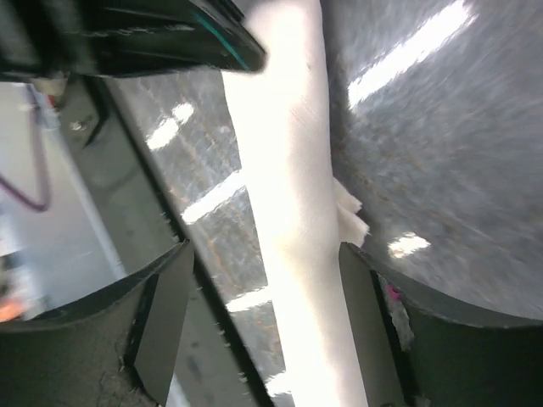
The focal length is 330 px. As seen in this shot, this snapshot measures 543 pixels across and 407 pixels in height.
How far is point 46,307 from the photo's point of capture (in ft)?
2.00

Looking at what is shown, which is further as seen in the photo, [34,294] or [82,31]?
[34,294]

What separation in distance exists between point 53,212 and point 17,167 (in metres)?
0.13

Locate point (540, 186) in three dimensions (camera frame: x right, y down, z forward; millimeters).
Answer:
(105, -7, 127)

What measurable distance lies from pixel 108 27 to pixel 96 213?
280 mm

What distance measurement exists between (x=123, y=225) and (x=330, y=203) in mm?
254

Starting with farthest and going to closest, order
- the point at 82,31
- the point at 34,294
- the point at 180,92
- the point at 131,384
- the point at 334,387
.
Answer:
1. the point at 34,294
2. the point at 180,92
3. the point at 334,387
4. the point at 82,31
5. the point at 131,384

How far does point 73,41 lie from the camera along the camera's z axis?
5.40 inches

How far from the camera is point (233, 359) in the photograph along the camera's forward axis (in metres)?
0.29

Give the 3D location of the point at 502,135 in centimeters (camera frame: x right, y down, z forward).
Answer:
(9.3, -2.8, 13.1)

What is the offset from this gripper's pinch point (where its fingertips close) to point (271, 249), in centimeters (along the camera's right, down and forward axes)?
(0.3, 0.4, 3.2)

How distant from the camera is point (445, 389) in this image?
6.6 cm

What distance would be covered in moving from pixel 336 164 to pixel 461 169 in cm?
6.0

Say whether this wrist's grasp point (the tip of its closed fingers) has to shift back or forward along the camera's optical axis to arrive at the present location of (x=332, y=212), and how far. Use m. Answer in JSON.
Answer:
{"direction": "forward", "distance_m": 0.020}

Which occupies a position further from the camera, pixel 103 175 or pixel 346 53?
pixel 103 175

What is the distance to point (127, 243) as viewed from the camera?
34.6 cm

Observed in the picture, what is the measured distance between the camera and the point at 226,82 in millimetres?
182

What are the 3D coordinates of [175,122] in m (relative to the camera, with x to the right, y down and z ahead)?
(-0.073, -0.063, 0.254)

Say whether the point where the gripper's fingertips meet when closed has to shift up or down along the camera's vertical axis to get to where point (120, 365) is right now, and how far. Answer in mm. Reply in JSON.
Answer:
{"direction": "down", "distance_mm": 17}

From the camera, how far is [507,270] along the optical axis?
142mm

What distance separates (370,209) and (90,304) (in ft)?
0.45

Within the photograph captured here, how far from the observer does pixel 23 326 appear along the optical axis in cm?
5.2

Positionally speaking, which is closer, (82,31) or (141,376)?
(141,376)

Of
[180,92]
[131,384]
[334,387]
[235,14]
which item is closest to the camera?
[131,384]

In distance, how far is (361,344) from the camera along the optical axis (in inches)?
4.65

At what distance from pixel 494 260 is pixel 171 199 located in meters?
0.23

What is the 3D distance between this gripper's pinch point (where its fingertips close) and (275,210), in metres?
0.03
